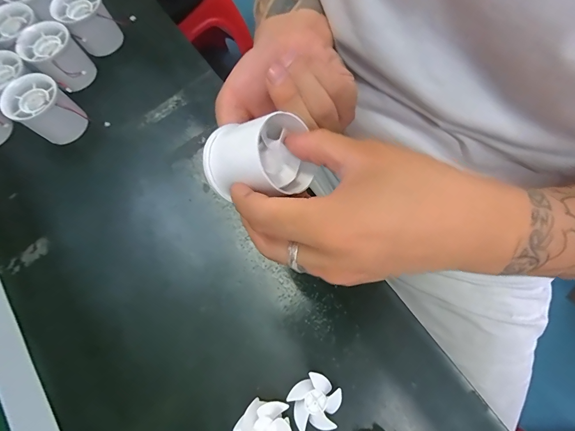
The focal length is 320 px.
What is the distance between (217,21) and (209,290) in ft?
2.924

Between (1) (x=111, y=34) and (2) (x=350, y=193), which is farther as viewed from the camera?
(1) (x=111, y=34)

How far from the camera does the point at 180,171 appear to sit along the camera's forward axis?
0.363 meters

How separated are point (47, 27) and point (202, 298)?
1.157 ft

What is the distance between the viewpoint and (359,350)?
0.933ft

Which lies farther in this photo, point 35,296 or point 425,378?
point 35,296

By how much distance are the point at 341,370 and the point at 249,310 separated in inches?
3.86

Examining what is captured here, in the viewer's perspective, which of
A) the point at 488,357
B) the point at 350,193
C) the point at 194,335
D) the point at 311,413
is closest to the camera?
the point at 350,193

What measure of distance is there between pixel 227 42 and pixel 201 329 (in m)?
1.358

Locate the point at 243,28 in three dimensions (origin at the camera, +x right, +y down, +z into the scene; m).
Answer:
(-0.132, -0.574, 1.014)

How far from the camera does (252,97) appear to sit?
0.771ft

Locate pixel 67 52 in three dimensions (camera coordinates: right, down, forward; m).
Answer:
(-0.240, -0.179, 0.377)

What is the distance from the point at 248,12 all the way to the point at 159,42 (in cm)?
66.9

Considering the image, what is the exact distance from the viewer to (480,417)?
254 mm

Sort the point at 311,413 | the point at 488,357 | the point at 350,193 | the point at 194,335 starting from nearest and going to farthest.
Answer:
the point at 350,193 → the point at 311,413 → the point at 194,335 → the point at 488,357

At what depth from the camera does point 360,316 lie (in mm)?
291

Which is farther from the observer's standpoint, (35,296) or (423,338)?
(35,296)

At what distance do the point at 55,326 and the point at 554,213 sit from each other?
399 millimetres

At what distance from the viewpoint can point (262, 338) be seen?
29.7cm

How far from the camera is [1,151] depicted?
0.400 meters

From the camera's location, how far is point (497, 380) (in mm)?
383

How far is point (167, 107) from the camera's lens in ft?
1.292

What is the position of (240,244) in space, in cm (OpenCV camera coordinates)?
(-4.6, 2.9, 32.8)
